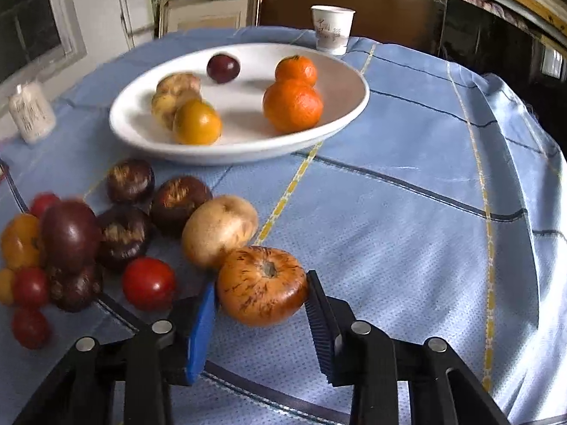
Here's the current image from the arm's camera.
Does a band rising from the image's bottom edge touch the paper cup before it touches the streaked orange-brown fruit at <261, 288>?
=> No.
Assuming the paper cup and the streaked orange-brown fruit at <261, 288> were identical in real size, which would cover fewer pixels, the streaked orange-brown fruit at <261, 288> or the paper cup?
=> The paper cup.
